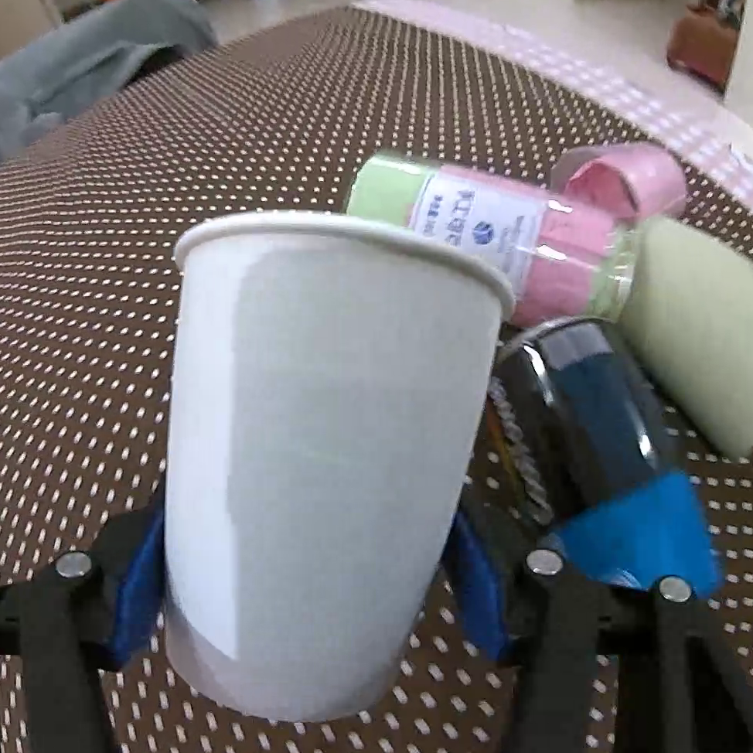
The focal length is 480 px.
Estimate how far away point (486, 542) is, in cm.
7.7
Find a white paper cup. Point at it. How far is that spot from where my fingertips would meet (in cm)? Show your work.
Where the fingertips would meet: at (304, 472), depth ≈ 13.1 cm
White paper cup: at (333, 357), depth ≈ 6.3 cm
Ahead = object depth - fingertip depth = 6.3 - 13.1 = -6.8 cm
Right of the fingertips ≈ 0.4 cm
Down from the fingertips ≈ -3.4 cm
Total distance = √(ahead² + right² + down²) = √((-6.8)² + 0.4² + (-3.4)²) = 7.6 cm
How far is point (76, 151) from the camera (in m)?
0.426
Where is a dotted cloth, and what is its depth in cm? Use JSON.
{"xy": [59, 284], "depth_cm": 31.0}
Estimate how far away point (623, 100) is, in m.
0.316
